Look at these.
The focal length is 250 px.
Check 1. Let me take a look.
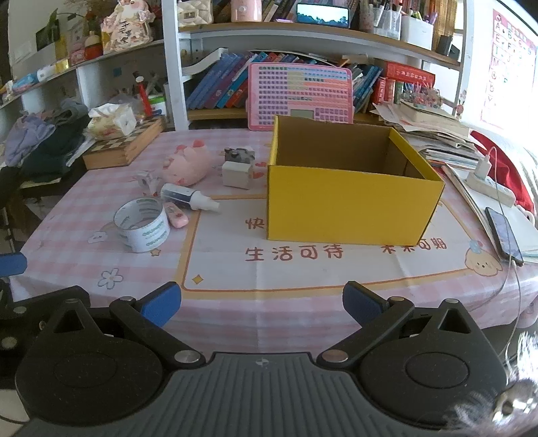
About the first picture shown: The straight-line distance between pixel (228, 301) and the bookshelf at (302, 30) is 30.4 inches.
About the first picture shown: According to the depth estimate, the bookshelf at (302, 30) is 23.5 inches from the camera.
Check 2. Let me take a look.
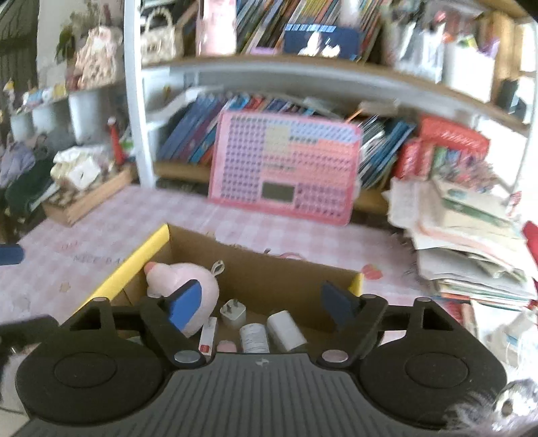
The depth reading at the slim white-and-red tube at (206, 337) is 10.5 inches.
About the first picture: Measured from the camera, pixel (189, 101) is 30.0 inches away.
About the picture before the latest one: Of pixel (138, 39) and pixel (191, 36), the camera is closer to pixel (138, 39).
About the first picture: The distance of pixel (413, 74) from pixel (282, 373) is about 39.5 inches.
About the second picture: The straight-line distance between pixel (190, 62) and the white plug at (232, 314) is 20.0 inches.
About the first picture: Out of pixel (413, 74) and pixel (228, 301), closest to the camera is pixel (228, 301).
